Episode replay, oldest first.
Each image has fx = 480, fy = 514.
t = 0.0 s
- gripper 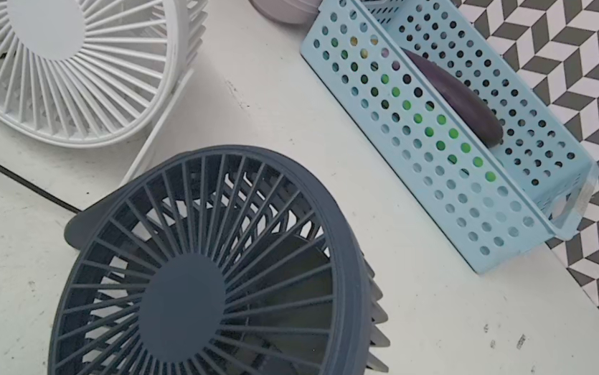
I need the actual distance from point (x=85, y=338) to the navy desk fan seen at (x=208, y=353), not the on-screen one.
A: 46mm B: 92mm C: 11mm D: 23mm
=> A
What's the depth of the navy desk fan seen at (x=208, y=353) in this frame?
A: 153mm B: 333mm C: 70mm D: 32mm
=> A
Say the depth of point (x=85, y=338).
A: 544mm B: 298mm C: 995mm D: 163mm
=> D
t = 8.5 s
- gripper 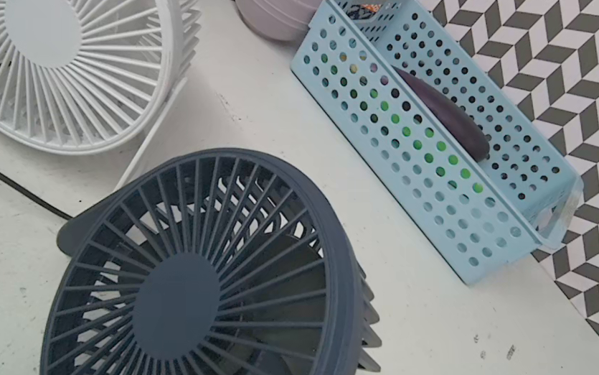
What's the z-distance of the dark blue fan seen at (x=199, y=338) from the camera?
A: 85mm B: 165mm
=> B
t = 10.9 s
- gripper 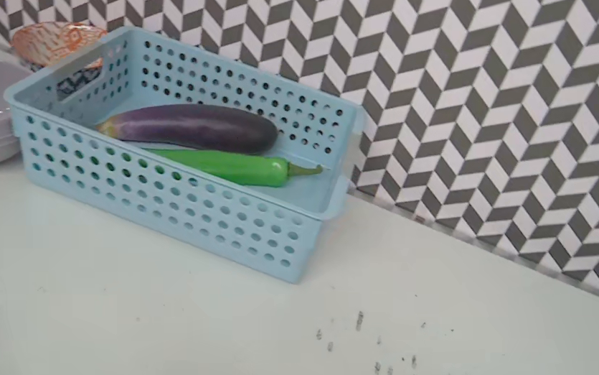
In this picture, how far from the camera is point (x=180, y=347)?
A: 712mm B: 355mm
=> B
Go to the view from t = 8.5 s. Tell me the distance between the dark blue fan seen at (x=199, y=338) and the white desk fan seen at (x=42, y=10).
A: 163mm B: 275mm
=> A
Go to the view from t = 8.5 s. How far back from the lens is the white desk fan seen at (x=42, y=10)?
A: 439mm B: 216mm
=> B
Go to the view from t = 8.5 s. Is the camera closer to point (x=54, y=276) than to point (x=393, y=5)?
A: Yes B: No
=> A
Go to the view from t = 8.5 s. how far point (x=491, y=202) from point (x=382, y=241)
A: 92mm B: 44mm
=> A
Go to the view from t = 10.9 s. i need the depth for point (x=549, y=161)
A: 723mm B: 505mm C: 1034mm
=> B
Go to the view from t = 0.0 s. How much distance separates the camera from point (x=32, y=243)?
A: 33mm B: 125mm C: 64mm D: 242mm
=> D
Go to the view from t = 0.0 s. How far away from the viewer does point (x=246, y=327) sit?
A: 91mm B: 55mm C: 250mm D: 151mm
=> D
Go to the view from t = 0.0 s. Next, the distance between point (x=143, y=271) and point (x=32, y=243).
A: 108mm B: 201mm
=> A
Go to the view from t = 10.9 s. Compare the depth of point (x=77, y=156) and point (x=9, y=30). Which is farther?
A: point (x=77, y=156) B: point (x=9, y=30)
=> B
